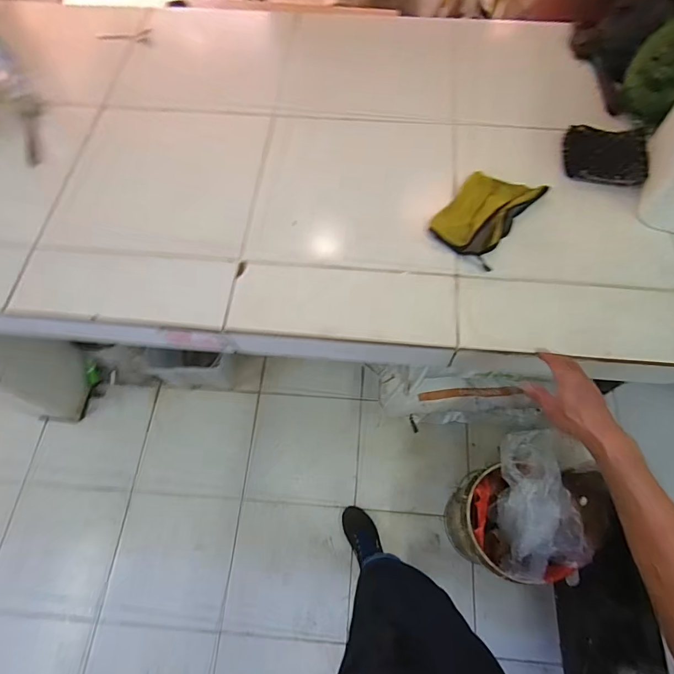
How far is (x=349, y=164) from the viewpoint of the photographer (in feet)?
2.82

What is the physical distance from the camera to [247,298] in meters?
0.73

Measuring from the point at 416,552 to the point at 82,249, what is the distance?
1294 mm

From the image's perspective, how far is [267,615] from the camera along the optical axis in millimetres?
1243

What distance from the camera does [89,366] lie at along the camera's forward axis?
5.008 feet

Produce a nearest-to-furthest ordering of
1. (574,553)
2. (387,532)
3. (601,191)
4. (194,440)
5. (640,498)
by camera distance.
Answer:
(640,498) → (601,191) → (574,553) → (387,532) → (194,440)

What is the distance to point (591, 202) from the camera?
2.632 feet

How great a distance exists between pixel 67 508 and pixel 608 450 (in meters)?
1.71

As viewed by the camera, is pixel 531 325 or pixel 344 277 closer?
pixel 531 325

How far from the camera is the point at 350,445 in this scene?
4.847 feet

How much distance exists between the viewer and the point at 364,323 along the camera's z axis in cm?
83.6

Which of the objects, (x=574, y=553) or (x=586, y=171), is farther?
(x=574, y=553)

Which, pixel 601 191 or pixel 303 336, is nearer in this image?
pixel 303 336

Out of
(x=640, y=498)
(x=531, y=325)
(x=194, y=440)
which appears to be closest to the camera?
(x=640, y=498)

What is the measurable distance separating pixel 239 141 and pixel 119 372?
3.196 feet

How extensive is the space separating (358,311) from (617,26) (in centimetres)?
87.6

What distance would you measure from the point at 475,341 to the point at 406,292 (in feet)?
0.61

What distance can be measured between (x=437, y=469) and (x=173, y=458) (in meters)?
0.97

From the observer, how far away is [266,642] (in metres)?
1.21

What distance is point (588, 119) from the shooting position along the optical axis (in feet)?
2.88

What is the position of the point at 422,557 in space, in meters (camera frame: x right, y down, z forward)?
(0.288, 0.752, 1.328)

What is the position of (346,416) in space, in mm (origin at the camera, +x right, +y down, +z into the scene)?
(36, 306, 1522)

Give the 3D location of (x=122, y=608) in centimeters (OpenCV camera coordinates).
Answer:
(-69.0, 87.3, 125.1)
